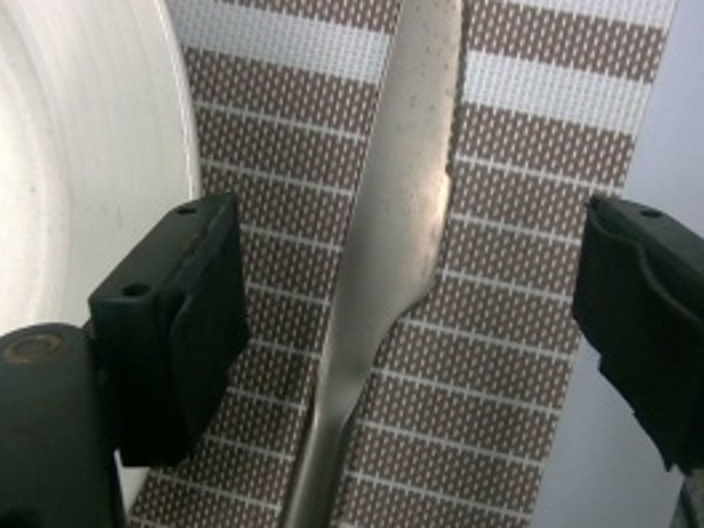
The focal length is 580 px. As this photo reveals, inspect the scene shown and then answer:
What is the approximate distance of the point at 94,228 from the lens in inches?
4.50

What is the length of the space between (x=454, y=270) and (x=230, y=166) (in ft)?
0.187

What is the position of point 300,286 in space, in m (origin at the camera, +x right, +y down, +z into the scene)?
(-0.012, 0.005, 0.136)

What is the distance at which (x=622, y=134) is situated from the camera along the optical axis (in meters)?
0.124

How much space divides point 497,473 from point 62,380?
4.05 inches

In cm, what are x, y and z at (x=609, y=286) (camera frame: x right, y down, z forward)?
(4.1, 0.4, 9.0)

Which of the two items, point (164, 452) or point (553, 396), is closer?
point (164, 452)

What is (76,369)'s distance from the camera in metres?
0.067

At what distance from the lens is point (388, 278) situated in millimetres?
132

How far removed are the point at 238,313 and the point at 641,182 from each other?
0.298 ft

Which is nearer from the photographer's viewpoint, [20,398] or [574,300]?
[20,398]

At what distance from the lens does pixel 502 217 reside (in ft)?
0.424

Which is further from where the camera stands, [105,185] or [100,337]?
[105,185]

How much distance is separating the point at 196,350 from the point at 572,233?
88 millimetres

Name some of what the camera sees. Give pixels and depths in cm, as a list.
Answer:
- table knife [393,246]: 13.1 cm

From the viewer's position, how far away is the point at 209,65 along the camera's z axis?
0.134m

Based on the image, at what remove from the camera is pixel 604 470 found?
13.2 cm

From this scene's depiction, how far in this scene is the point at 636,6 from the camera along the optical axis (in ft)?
0.395
